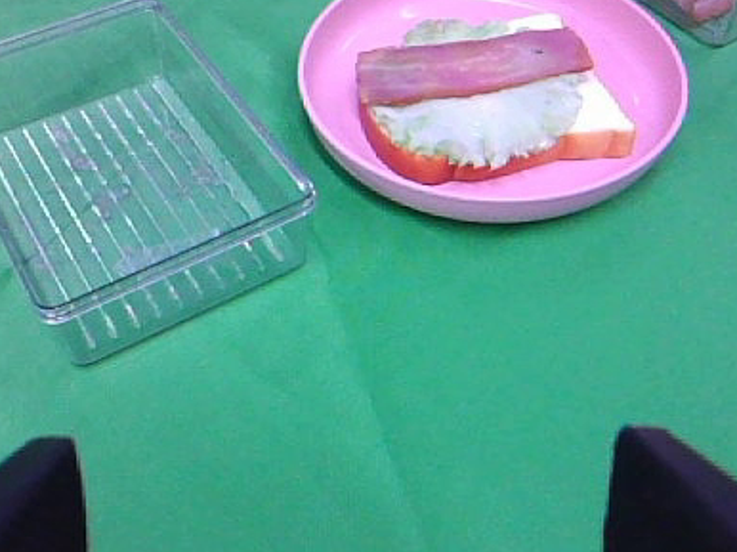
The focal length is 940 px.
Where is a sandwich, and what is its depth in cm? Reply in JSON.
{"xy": [491, 100], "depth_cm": 50.4}
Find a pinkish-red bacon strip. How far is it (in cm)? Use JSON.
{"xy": [463, 67], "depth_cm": 52.0}
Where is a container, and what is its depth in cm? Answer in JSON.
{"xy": [140, 195], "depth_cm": 50.0}
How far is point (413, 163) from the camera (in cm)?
48.8
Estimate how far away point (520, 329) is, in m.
0.439
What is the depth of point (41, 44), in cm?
51.5
